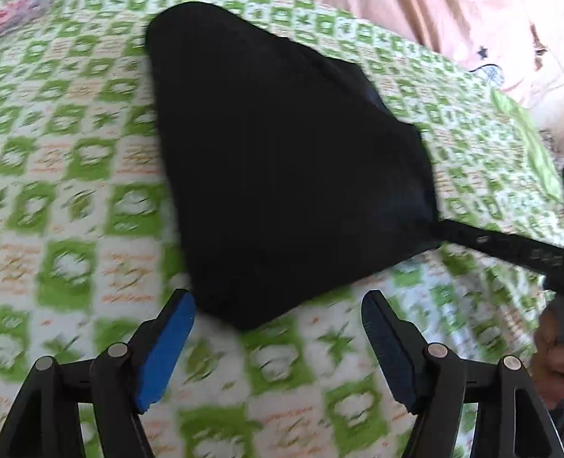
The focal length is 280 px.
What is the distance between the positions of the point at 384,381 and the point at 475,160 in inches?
14.43

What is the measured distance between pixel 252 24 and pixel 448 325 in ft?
1.11

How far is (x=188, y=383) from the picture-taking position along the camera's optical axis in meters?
0.12

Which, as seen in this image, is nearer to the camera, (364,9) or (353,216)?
(353,216)

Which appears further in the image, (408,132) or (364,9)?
(364,9)

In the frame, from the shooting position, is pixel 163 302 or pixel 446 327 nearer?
pixel 163 302

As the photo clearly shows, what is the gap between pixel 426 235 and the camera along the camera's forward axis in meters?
0.19

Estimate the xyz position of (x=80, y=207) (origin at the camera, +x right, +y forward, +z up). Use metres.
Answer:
(-0.135, 0.153, 0.013)

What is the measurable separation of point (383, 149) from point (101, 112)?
0.24 m

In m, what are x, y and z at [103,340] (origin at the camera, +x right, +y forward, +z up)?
(-0.094, 0.119, -0.060)

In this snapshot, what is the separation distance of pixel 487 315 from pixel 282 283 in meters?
0.22

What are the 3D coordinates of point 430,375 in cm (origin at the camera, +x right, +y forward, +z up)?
(4.2, 6.4, -4.2)

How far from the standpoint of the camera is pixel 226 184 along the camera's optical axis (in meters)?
0.14

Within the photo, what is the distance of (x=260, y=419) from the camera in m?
0.12

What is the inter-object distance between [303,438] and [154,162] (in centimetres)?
20.7

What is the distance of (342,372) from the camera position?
0.15 meters

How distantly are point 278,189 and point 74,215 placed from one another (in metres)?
0.14

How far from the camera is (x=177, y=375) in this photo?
12.4 cm

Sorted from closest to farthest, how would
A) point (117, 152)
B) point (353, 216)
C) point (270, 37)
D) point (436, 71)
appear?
1. point (353, 216)
2. point (117, 152)
3. point (270, 37)
4. point (436, 71)

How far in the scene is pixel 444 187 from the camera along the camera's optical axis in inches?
11.76

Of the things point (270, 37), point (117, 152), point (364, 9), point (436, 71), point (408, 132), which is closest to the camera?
point (117, 152)

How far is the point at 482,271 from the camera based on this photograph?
0.758 ft

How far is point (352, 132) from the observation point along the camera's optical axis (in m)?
0.19
